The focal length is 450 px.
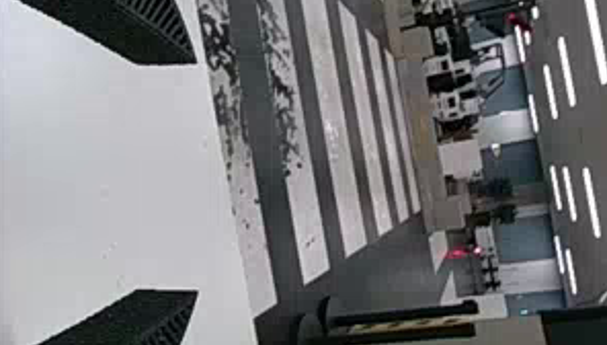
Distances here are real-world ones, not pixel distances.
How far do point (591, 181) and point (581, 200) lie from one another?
1.381 metres

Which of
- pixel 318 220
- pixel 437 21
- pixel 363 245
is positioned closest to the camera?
pixel 318 220

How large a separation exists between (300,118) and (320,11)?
1256mm

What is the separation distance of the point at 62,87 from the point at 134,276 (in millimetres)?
193

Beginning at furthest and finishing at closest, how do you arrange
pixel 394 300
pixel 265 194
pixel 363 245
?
pixel 394 300 → pixel 363 245 → pixel 265 194

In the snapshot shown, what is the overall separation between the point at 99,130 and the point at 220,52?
5.816 ft

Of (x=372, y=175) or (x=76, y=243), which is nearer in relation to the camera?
(x=76, y=243)

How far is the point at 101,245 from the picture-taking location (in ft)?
1.451

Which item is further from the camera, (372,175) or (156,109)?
(372,175)

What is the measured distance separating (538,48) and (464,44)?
84.28 inches

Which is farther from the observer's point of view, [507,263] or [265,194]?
[507,263]

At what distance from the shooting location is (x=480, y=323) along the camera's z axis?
2670 mm

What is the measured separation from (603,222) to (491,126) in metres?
7.197

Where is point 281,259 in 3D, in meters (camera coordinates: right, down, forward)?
(-0.105, 0.451, 2.331)

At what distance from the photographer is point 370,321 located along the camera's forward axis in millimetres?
2623

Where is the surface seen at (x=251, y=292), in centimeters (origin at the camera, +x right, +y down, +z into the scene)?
(-22.8, 53.8, 202.9)

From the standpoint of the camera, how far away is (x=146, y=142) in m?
0.519

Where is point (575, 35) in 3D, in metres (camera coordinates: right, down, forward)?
(4.287, -2.164, 6.579)

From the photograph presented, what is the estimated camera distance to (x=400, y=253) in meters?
4.684

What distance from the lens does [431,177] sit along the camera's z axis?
7047mm

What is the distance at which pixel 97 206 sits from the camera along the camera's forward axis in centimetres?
44.7

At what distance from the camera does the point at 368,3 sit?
17.877 feet

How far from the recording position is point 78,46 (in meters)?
0.462
